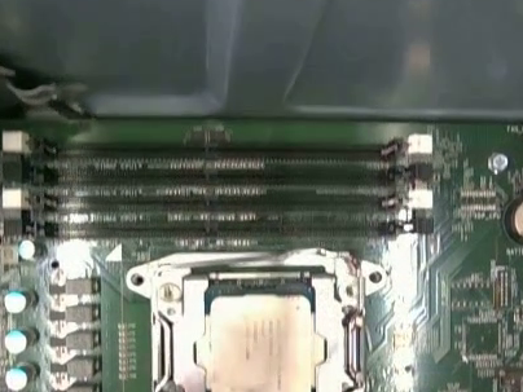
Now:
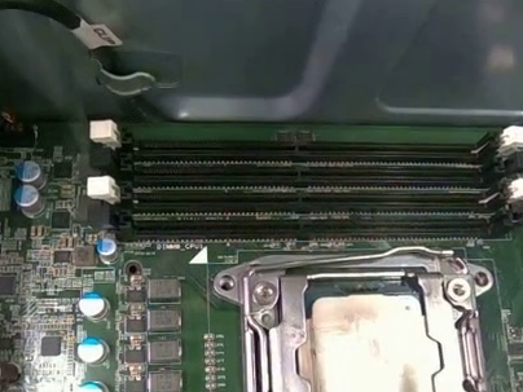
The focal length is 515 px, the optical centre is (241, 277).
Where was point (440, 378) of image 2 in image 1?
[322, 369]
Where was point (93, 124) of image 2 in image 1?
[5, 136]
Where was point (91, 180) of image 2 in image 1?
[5, 193]
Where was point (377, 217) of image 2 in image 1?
[282, 219]
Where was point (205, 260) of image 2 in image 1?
[119, 257]
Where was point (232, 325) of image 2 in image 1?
[143, 315]
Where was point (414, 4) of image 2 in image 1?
[290, 46]
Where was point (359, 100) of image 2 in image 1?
[268, 103]
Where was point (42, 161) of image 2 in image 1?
out of view
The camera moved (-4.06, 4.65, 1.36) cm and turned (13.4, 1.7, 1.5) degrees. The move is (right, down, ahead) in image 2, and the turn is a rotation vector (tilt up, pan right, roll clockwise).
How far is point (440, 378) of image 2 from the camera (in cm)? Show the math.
Same point in image 1: (322, 369)
Lens distortion: small
Without the rotation = (322, 369) rotated by (-13.4, -1.7, -1.5) degrees = (316, 498)
Parallax in x = 316 - 440 = -124 px
Pixels from centre = 316 - 241 = 75 px
Depth = (focal length * move right - pixels from centre * move ahead) / parallax = (515 * (-4.06) - 75 * 1.36) / (-124) = (-2090.9 - 102) / (-124) = -2192.9 / (-124) = 17.7 cm
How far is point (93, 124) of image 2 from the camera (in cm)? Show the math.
Same point in image 1: (5, 136)
Lens distortion: small
Without the rotation = (5, 136) rotated by (-13.4, -1.7, -1.5) degrees = (-7, 265)
Parallax in y = 265 - 124 = 141 px
Pixels from centre = 265 - 277 = -12 px
Depth = (focal length * move down - pixels from centre * move ahead) / parallax = (515 * 4.65 - (-12) * 1.36) / 141 = (2394.75 - (-16.32)) / 141 = 2411.07 / 141 = 17.1 cm
